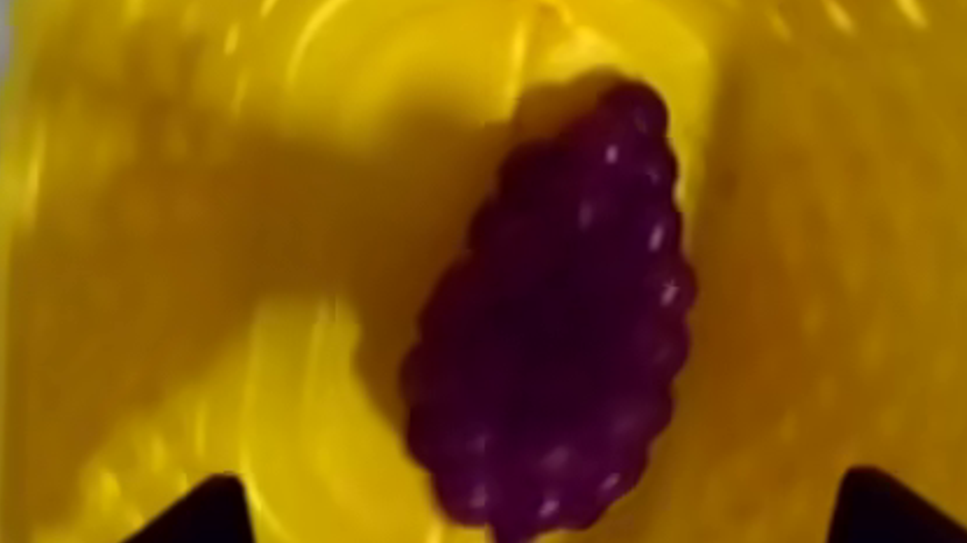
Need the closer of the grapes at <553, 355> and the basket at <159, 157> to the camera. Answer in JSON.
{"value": "basket"}
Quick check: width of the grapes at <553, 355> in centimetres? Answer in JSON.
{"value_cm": 7.1}
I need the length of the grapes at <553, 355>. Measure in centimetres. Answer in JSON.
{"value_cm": 12.2}
